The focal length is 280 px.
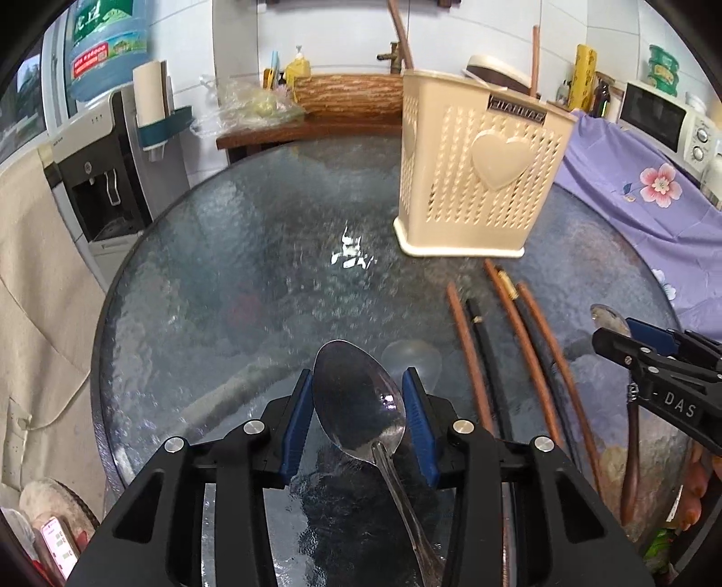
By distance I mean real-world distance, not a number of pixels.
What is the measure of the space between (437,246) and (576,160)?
0.730m

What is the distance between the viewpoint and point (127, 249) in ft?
1.948

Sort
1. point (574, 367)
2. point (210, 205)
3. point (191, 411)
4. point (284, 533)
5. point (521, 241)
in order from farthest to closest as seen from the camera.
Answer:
point (210, 205) > point (521, 241) > point (574, 367) > point (191, 411) > point (284, 533)

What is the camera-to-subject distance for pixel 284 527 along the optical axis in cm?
10.2

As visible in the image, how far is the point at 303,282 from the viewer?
0.718 ft

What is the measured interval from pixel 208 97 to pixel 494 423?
940 millimetres

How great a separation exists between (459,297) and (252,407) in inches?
6.68

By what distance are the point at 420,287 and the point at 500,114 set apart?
15.0cm

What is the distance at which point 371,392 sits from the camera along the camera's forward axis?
0.124 meters

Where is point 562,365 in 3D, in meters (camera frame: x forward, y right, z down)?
(0.161, 0.148, 0.045)

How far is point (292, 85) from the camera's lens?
740mm

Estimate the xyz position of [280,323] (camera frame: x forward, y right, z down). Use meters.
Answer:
(0.190, -0.057, 0.014)

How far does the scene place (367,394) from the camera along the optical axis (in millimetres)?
124

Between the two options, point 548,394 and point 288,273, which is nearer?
point 548,394

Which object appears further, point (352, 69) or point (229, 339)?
point (352, 69)

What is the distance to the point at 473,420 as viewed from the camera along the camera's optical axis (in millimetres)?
145

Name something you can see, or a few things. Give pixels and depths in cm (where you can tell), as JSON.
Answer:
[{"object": "round glass table", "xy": [235, 253]}, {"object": "wicker basket", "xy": [348, 93], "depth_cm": 57.4}, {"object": "water dispenser", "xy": [104, 167]}, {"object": "microwave", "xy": [664, 118]}, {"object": "beige perforated utensil holder", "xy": [479, 163], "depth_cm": 17.4}, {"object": "metal spoon", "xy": [361, 402], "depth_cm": 12.3}]

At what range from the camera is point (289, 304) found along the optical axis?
7.99 inches
